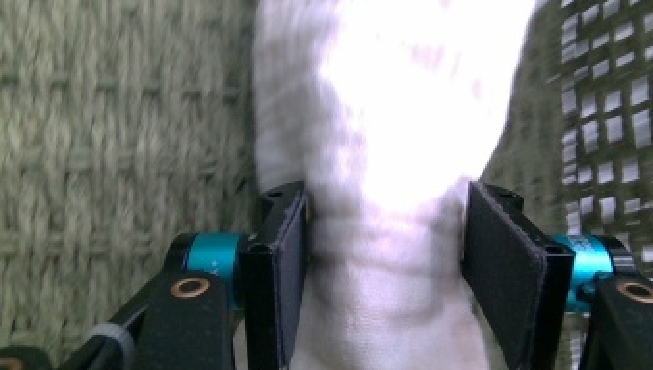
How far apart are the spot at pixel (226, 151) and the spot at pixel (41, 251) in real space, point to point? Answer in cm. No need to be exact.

Approximately 5 centimetres.

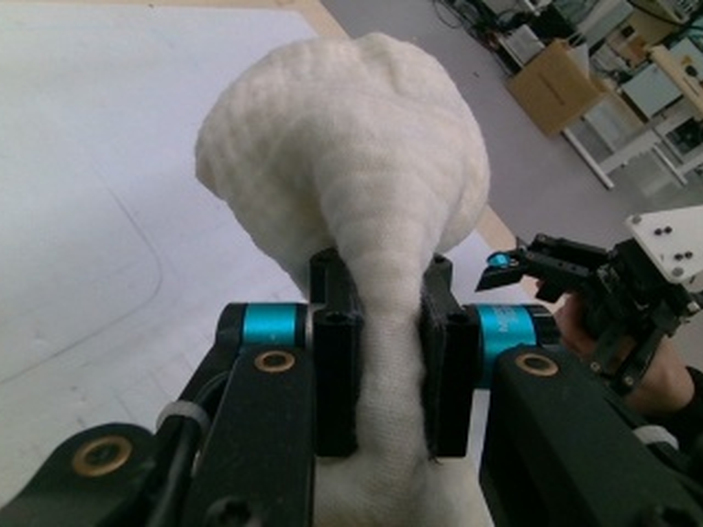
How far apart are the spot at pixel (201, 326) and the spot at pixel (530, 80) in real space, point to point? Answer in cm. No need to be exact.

Approximately 311 centimetres.

